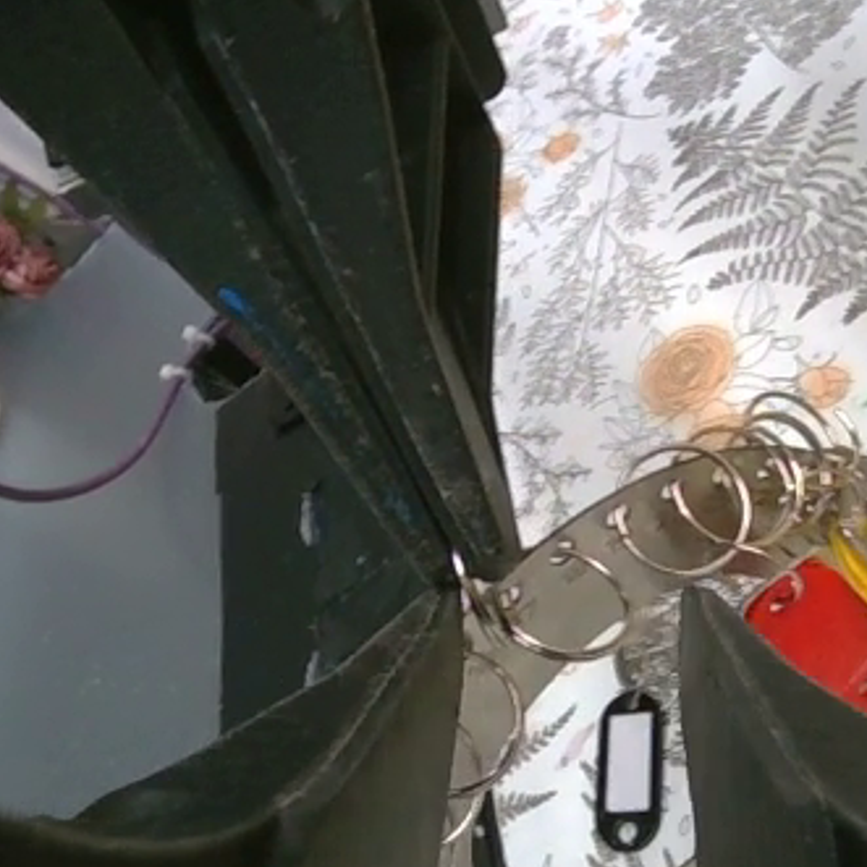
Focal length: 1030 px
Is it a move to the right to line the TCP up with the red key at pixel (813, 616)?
yes
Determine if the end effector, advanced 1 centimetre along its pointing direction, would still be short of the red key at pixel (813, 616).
yes
